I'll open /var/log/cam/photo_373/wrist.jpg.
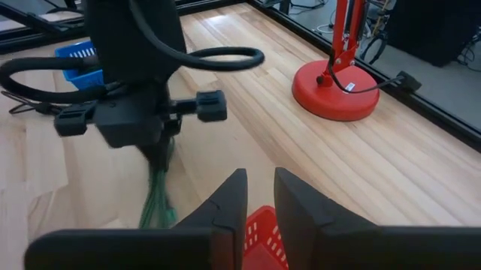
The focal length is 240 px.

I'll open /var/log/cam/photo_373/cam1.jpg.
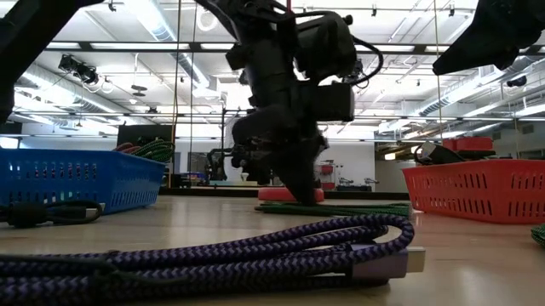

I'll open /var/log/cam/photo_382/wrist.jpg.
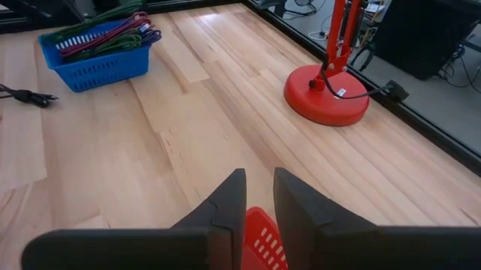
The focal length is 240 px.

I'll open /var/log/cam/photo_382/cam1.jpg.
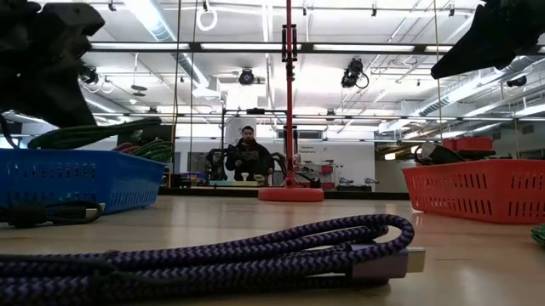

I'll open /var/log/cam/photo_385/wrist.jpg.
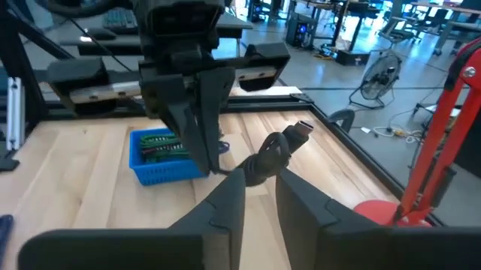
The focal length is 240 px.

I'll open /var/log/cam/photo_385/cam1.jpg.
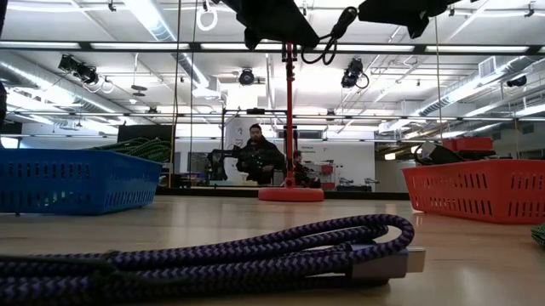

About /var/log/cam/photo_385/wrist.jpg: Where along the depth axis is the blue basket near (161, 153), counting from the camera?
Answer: 18.2 inches
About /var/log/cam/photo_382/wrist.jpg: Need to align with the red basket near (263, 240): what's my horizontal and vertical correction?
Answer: right: 0.5 inches and down: 4.7 inches
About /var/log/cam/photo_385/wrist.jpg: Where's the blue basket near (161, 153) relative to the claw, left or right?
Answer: left
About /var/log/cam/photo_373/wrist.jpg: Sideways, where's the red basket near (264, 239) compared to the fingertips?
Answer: right: 0.6 inches
